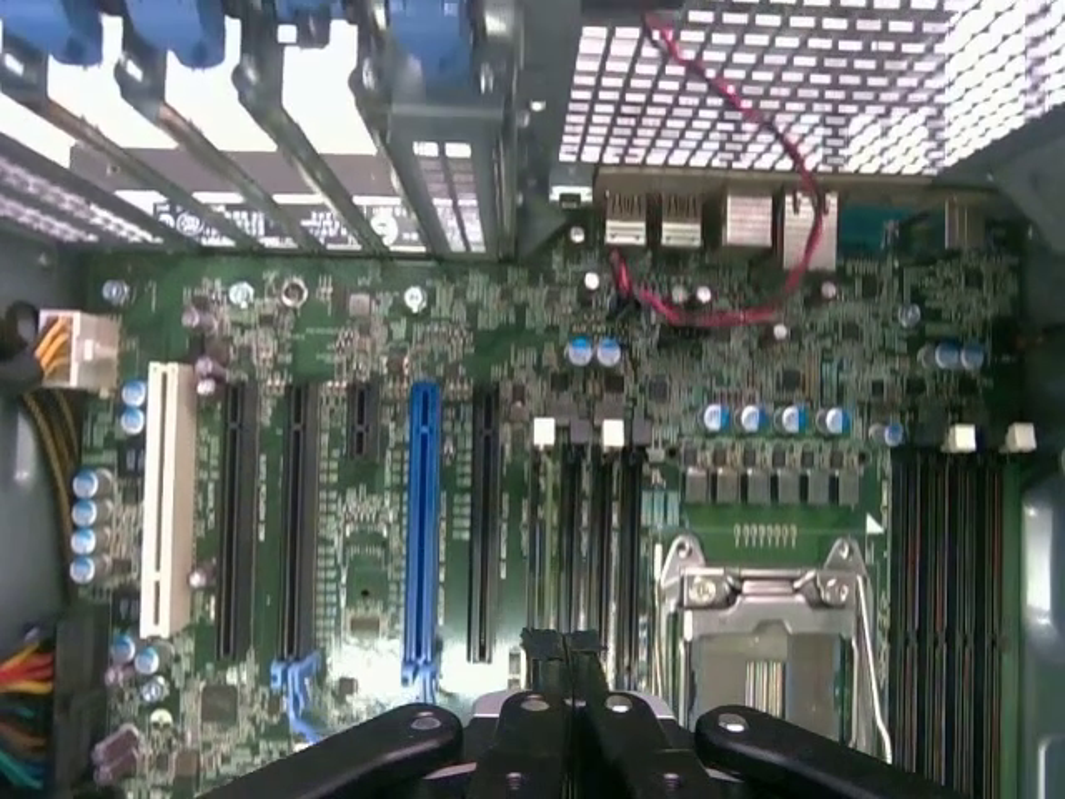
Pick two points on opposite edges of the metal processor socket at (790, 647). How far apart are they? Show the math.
Actual span: about 7.5 cm
Edges: (657, 644), (873, 650)
Span in the image = sqrt((873 - 657)^2 + (650 - 644)^2) = 216 px
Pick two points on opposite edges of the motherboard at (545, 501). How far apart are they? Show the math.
Actual span: about 31.7 cm
Edges: (76, 510), (1013, 494)
Span in the image = sqrt((1013 - 76)^2 + (510 - 494)^2) = 937 px
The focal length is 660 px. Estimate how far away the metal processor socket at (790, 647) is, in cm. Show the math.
Depth = focal length * actual span / span in the image = 660 * 7.5 / 216 = 22.9 cm
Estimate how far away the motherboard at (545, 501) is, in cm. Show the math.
Depth = focal length * actual span / span in the image = 660 * 31.7 / 937 = 22.3 cm
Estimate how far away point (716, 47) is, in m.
0.128
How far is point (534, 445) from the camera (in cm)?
22.3
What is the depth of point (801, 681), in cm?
22.2
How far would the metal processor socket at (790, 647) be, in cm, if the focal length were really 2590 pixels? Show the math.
Depth = focal length * actual span / span in the image = 2590 * 7.5 / 216 = 89.9 cm
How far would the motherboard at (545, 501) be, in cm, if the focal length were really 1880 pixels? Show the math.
Depth = focal length * actual span / span in the image = 1880 * 31.7 / 937 = 63.6 cm
